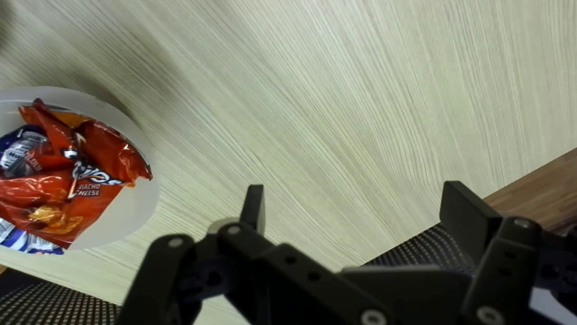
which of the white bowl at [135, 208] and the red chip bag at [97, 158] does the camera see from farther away Probably the white bowl.
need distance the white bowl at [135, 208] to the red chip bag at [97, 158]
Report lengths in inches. Around 4.3 in.
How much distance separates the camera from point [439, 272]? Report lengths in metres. 0.094 m from the camera.
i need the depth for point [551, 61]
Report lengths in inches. That's 18.8 in.
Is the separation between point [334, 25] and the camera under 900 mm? yes
